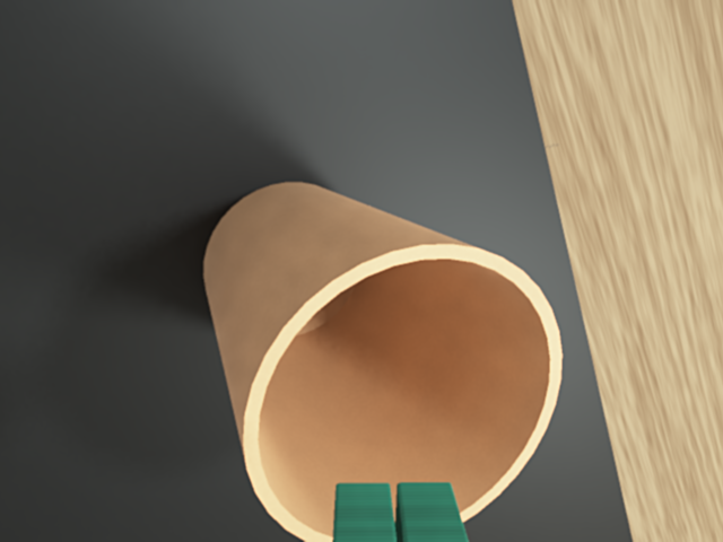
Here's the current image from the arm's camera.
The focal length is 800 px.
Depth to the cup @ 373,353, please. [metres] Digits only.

0.237

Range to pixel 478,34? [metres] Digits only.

0.245

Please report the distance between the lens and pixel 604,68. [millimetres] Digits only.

268

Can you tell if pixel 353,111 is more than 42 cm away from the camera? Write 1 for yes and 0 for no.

0

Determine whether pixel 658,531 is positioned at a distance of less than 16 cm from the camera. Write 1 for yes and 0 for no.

0

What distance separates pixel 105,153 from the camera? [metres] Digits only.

0.214

